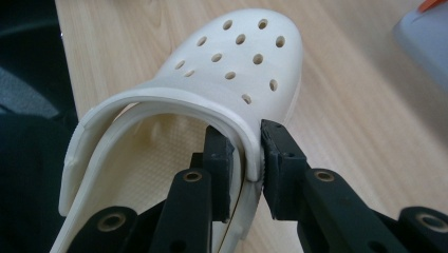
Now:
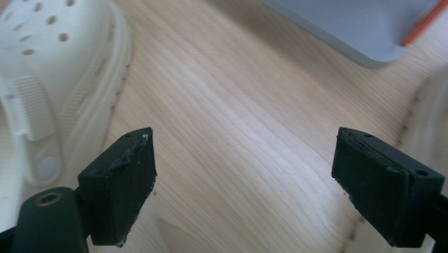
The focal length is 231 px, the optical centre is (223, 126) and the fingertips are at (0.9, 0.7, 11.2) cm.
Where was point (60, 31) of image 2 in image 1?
[271, 76]
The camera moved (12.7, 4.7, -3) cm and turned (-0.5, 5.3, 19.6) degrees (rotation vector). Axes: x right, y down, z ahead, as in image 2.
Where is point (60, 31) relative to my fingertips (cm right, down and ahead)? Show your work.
Match in image 1: (271, 76)
Lens distortion: small
Corrected for the turn = (271, 76) rotated by (0.5, -5.3, -19.6) degrees = (230, 65)
Disparity in x = 230 − 60 = 170 px
Pixels from centre = 230 − 223 = 7 px
Depth = (focal length × move right − pixels from centre × move ahead) ÷ disparity = (231 × 12.7 − 7 × (-3)) ÷ 170 = (2933.7 − (-21)) ÷ 170 = 2954.7 ÷ 170 = 17.4 cm
Right of the camera ≈ -12.4 cm
Down from the camera ≈ -7.3 cm
From the fingertips = (right, down, depth) − fingertips = (-12.4, -7.3, 17.4) − (0.9, 0.7, 11.2) = (-13.3, -8.0, 6.2) cm
Between the fingers? no
